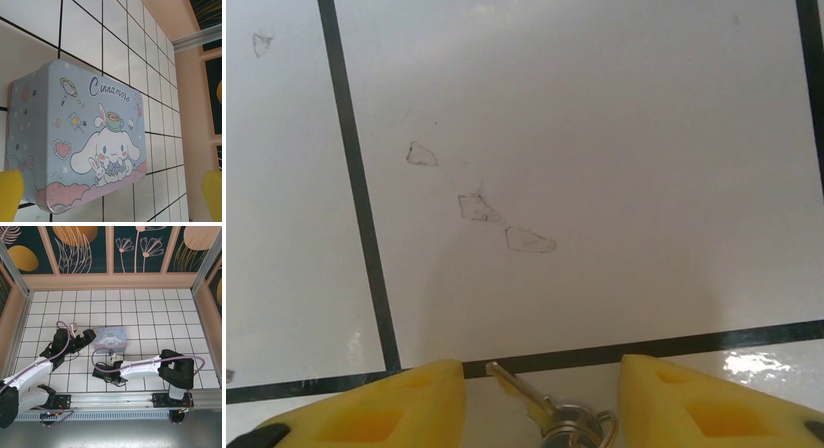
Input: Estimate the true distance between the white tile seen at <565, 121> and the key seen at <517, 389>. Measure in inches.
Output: approx. 2.4 inches
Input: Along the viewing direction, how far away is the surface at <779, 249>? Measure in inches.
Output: approx. 3.4 inches
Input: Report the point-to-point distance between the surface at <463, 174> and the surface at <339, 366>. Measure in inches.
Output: approx. 2.2 inches
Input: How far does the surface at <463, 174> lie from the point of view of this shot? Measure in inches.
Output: approx. 3.7 inches
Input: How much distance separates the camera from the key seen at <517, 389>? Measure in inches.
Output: approx. 3.8 inches
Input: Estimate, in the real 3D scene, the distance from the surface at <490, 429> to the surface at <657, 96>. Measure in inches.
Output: approx. 3.3 inches
